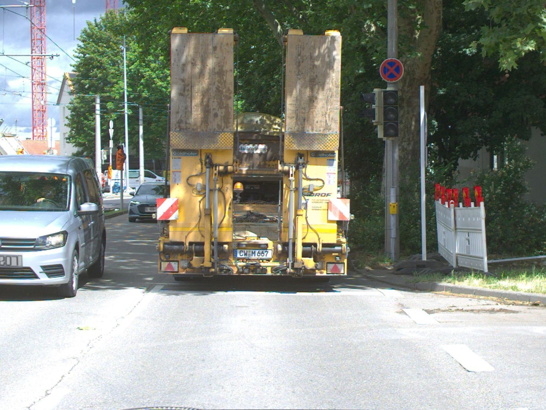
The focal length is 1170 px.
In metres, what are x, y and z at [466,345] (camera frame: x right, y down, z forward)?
(1.78, 1.28, 10.76)

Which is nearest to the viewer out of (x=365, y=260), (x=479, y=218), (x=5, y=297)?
(x=5, y=297)

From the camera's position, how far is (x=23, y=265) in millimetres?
14487

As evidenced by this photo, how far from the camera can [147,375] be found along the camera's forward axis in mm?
9012

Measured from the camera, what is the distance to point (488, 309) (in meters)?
13.7

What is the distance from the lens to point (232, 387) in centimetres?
856

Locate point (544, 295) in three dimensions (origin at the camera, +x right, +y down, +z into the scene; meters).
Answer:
(3.33, 1.10, 14.36)

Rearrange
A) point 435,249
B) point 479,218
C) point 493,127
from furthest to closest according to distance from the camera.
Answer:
point 493,127
point 435,249
point 479,218

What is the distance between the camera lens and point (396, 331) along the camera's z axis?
1157cm

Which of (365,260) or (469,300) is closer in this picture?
(469,300)

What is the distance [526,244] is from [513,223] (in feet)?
1.54

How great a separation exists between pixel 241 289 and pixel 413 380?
7.12 m

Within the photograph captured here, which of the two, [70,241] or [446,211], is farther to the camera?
[446,211]

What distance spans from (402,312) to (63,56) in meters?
29.7

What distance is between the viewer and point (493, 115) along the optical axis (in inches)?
970

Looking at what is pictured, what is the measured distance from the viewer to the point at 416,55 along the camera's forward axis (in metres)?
21.0

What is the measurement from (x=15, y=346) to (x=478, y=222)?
8934 millimetres

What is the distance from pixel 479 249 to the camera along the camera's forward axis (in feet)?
57.6

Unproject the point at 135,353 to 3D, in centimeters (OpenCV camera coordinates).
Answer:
(-119, 128, 1013)

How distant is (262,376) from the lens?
30.0 ft

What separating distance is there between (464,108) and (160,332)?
1513cm

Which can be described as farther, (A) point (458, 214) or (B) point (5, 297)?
(A) point (458, 214)

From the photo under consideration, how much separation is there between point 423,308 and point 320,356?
3.93m
